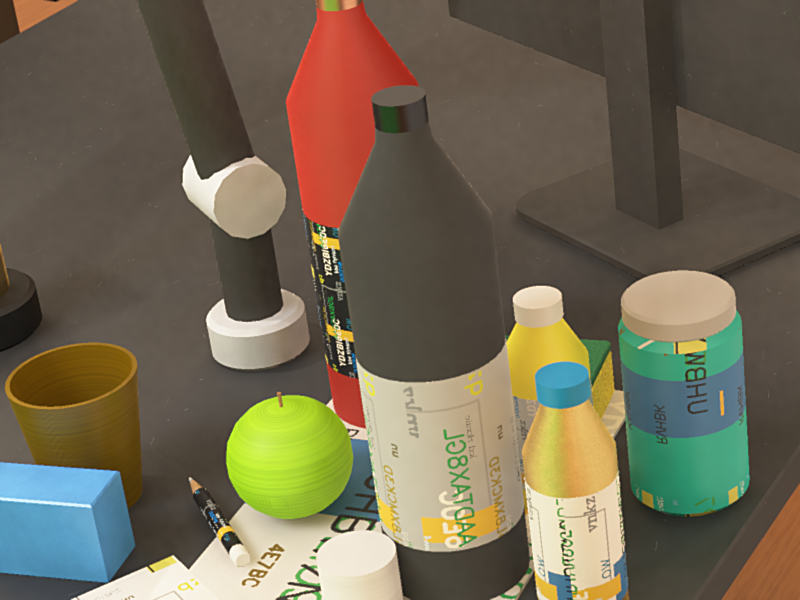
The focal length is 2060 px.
For this image, determine the depth of the bottle at pixel 573,492. Report lengths in cm.
115 centimeters
Camera distance of the spot at pixel 644,49? Report lengths in cm.
156 centimeters
In this picture, how far from the camera is the spot at pixel 316,190? Report lengths in cm.
135 centimeters
Estimate depth: the spot at pixel 678,13. Report lengths in cm.
156 centimeters
Which object, the spot at pixel 111,141 or the cup at pixel 87,424, has more distance to the camera?
the spot at pixel 111,141
The spot at pixel 725,194 vs the pen at pixel 220,525: is the first one farther from the camera? True or false?
true
How far into the scene is the spot at pixel 504,71, counting from the camera? Report lengths in cm.
200 centimeters
